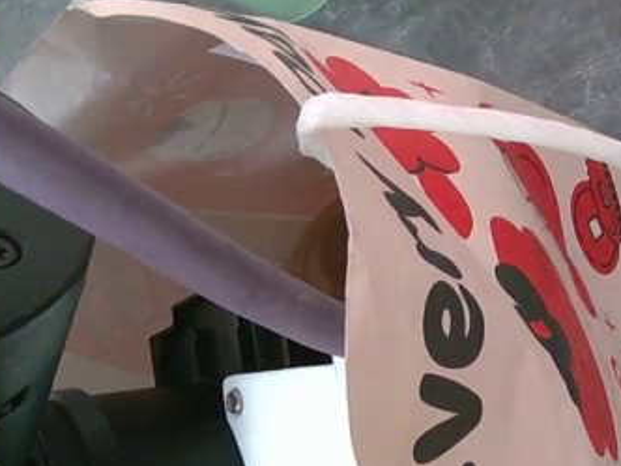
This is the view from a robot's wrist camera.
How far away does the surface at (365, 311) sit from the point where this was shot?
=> about 3.7 in
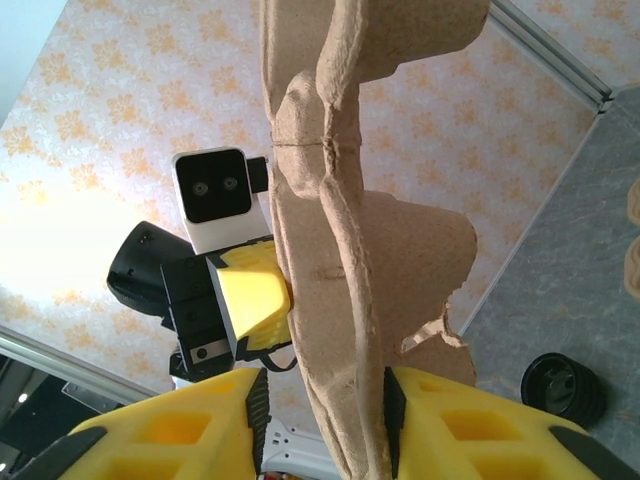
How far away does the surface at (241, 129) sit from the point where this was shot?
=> about 30.1 in
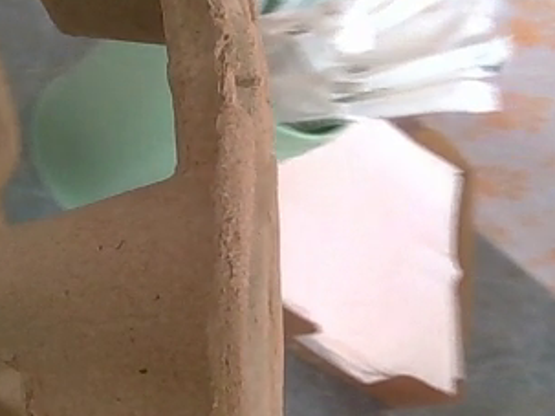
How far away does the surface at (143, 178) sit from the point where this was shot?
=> about 14.3 in
